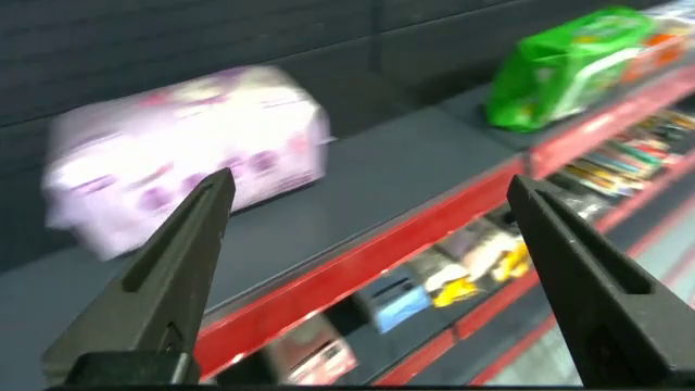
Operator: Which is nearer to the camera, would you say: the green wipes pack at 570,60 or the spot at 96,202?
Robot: The spot at 96,202.
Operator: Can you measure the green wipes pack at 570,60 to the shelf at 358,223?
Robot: About 0.280m.
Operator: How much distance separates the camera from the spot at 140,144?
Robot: About 0.291m.
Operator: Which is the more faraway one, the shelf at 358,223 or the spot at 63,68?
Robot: The spot at 63,68.
